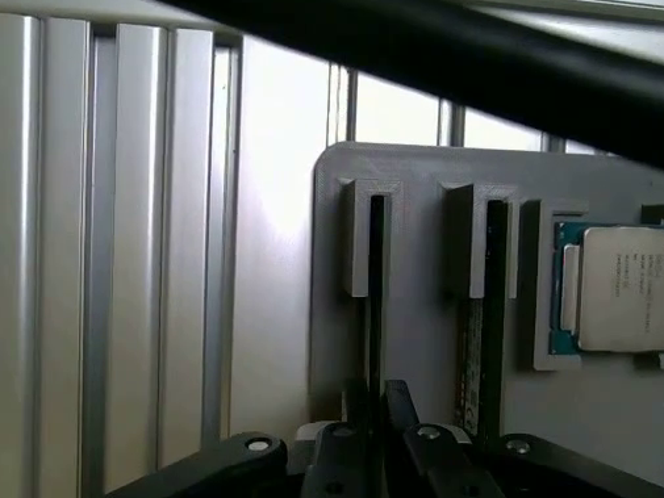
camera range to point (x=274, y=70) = 7.0 inches.
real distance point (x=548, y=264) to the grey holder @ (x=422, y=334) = 1.9 inches.
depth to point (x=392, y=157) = 7.0 inches.
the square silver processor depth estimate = 6.8 inches.
